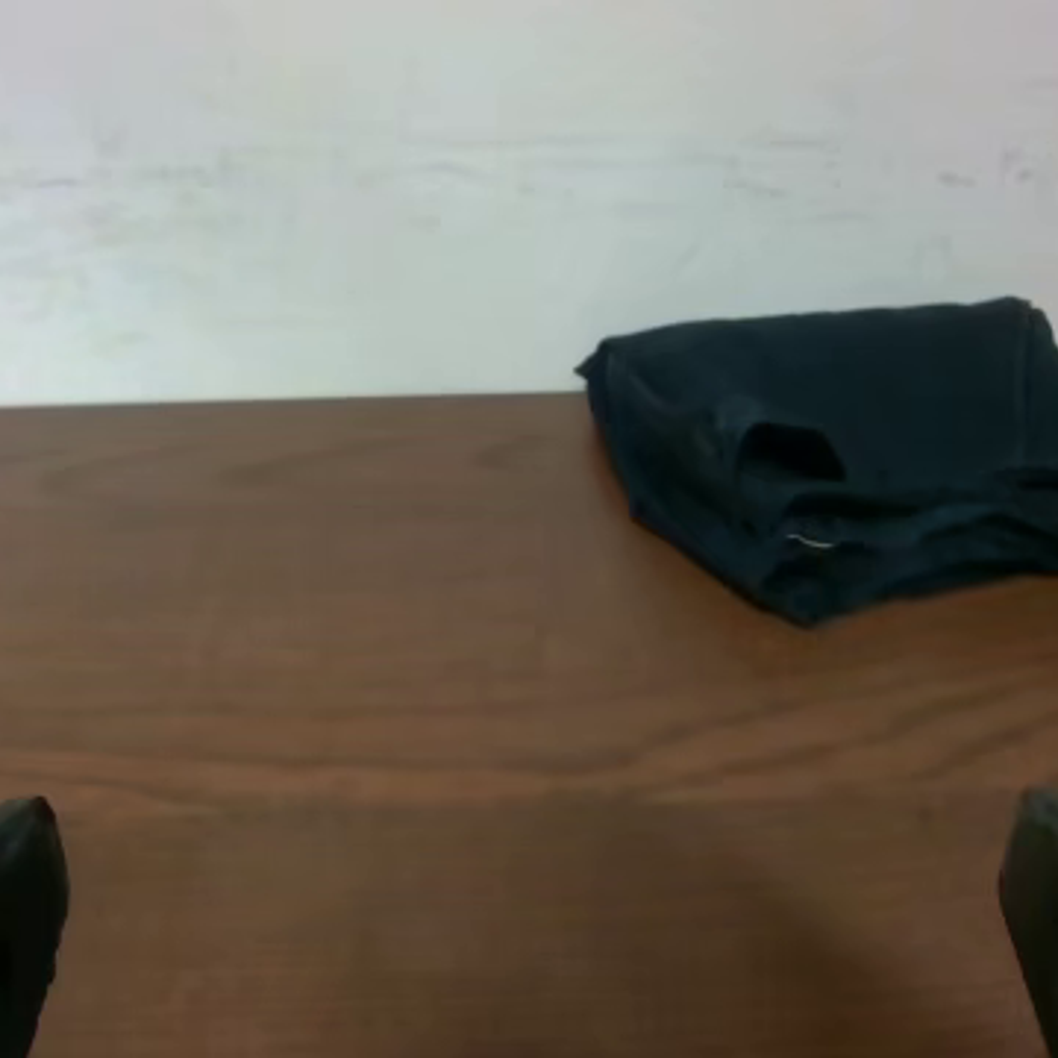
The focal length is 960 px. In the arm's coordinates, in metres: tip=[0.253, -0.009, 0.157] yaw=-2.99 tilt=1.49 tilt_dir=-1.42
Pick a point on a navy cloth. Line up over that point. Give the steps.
Navy cloth: pixel (871, 456)
Going straight down, the gripper lands: below the image
Error right in the image ≈ 0.162 m
Error up in the image ≈ 0.357 m
Image right, in the arm's axes = (cos(yaw), sin(yaw)) = (cos(-2.99), sin(-2.99)) = (-0.989, -0.151)
Image up, in the arm's axes = (-sin(yaw), cos(yaw)) = (0.151, -0.989)
Move = error right * image right + error up * image up = 0.162 * (-0.989, -0.151) + 0.357 * (0.151, -0.989) = (-0.106, -0.378) m
Target = tip + move = (0.253, -0.009) + (-0.106, -0.378) = (0.147, -0.387) m
Length of the move = sqrt((-0.106)^2 + (-0.378)^2) = 0.393 m
Lined up before moving (within 0.02 m)? 0.393 >= 0.02, so no
